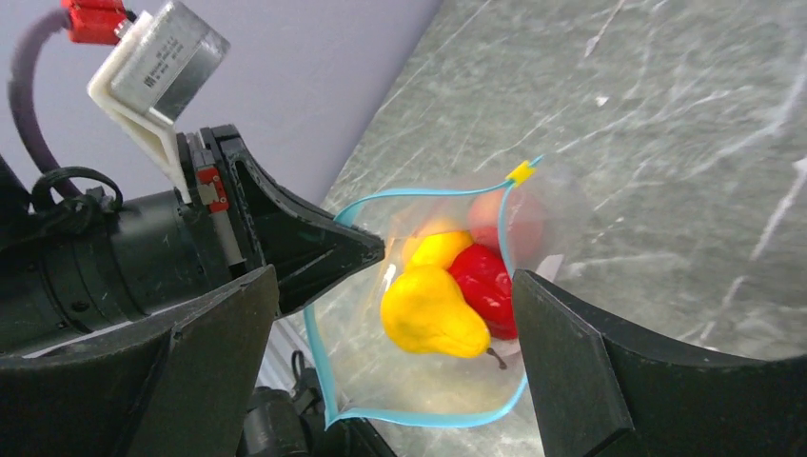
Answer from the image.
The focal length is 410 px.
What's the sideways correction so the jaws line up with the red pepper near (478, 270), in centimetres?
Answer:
right 6.3
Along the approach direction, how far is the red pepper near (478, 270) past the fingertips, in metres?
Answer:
0.119
